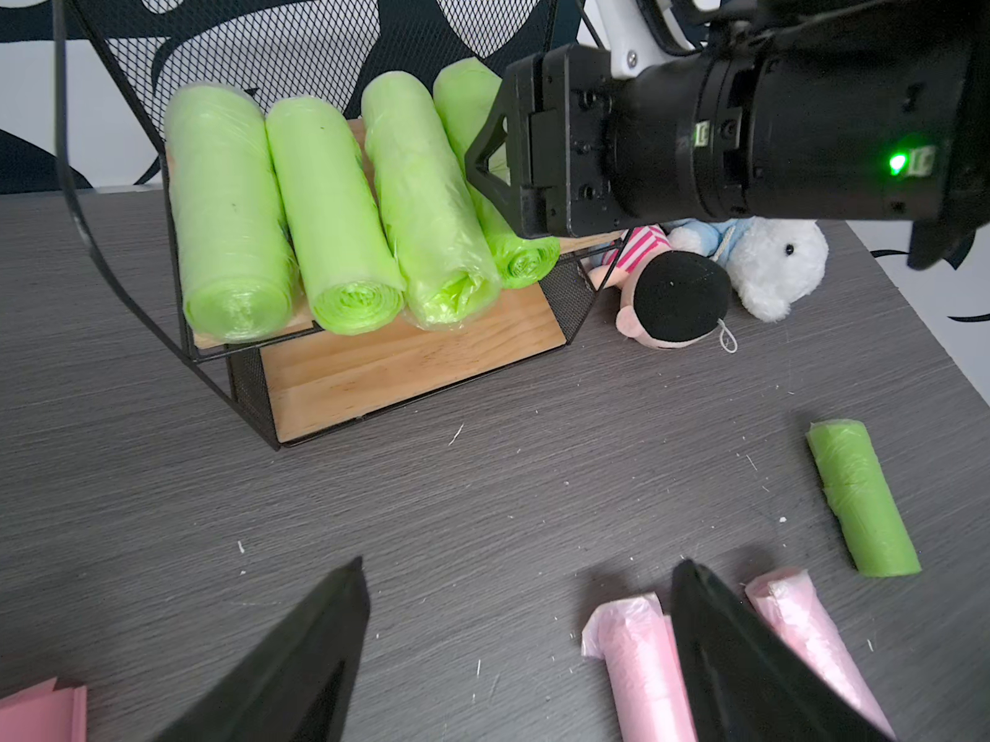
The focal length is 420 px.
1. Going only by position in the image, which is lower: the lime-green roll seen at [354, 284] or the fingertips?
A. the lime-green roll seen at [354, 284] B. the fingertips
B
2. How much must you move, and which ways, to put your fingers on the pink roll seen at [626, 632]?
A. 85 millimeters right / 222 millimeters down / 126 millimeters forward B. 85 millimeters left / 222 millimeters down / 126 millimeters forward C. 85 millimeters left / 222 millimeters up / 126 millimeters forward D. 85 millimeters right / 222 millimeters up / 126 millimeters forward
A
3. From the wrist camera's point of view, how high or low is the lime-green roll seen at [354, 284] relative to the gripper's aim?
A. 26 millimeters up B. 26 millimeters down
A
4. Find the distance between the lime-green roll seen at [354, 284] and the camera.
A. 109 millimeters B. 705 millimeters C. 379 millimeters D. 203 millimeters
D
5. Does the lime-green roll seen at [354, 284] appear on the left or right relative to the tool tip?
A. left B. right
A
